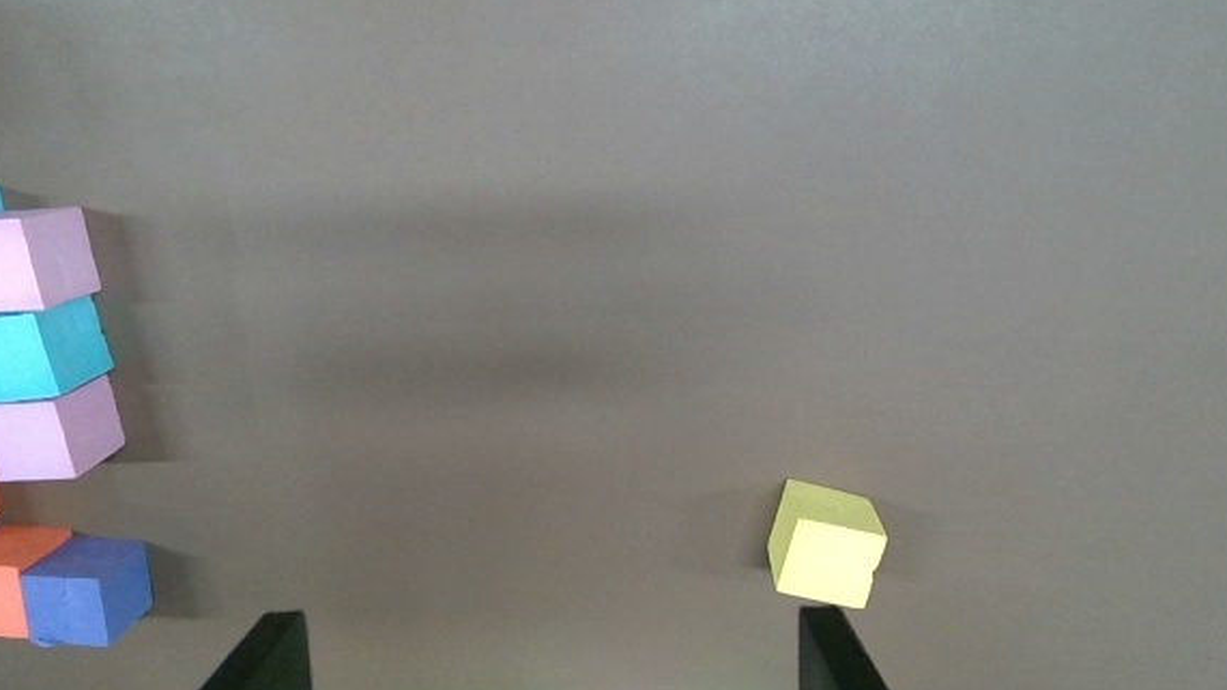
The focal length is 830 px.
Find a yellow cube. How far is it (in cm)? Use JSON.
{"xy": [828, 540], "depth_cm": 56.0}
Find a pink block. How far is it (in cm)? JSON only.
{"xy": [26, 261], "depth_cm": 55.1}
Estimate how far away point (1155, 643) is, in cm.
62.6
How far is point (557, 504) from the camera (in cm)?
63.3
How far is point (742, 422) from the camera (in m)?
0.60
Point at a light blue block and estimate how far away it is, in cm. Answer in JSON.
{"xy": [31, 357], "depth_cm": 56.9}
